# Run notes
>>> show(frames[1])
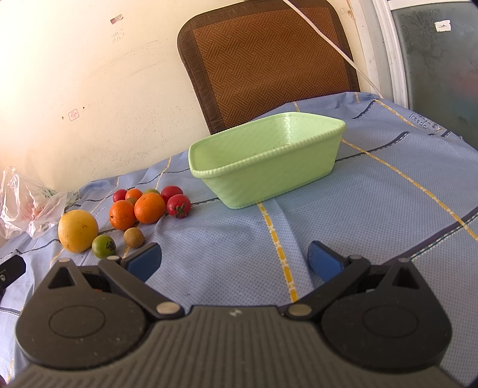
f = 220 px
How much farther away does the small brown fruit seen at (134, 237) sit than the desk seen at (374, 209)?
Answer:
Around 5.3 centimetres.
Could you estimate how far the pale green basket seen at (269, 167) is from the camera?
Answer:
Around 20.9 centimetres.
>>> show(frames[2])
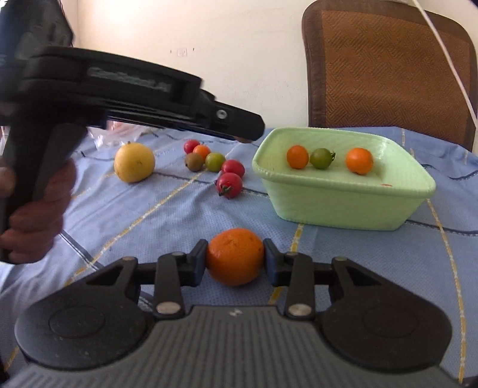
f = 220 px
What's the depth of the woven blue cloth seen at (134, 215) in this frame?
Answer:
Around 23.7 centimetres.
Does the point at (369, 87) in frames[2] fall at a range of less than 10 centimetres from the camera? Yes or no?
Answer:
No.
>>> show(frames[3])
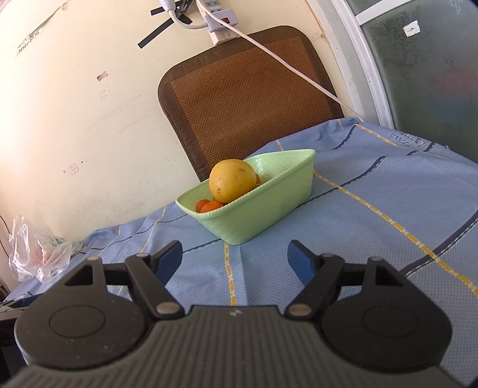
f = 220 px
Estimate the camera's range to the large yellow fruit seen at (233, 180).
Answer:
Around 27.7 centimetres.
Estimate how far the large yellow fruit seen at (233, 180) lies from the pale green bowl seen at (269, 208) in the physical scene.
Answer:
Around 6.1 centimetres.
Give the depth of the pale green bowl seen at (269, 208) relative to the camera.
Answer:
Around 24.5 centimetres.
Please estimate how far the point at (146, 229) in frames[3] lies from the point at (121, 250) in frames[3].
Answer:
Around 8.1 centimetres.
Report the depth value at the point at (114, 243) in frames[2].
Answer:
Around 19.6 centimetres.
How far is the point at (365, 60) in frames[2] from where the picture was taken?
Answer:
Around 31.1 centimetres.
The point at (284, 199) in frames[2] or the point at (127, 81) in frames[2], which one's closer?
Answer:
The point at (127, 81) in frames[2].
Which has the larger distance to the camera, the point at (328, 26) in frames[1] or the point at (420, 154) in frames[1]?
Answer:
The point at (328, 26) in frames[1].
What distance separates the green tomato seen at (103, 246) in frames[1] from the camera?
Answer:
Around 21.3 centimetres.
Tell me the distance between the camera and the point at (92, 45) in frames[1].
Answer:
Around 37.1 centimetres.
